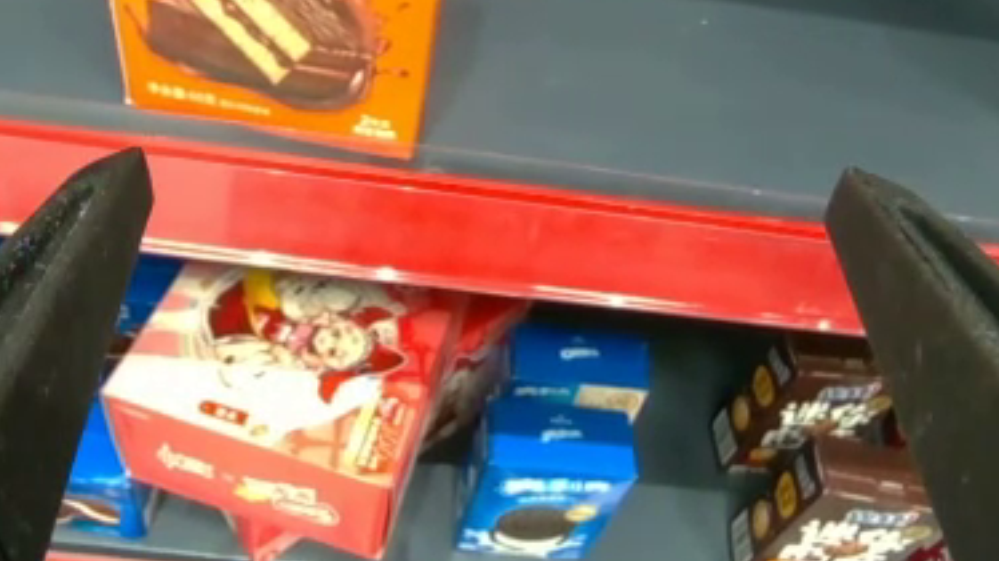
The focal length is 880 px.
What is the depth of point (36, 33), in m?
0.316
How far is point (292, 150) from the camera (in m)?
0.294
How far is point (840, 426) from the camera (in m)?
0.612
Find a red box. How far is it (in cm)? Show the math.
Position in the image: (273, 378)
Edge pixels: (139, 339), (422, 429)
Span in the image = √((422 - 139)² + (429 - 339)²) = 297 px
True span ≈ 15.3 cm
Depth = focal length × true span / span in the image = 880 × 15.3 / 297 = 45.3 cm
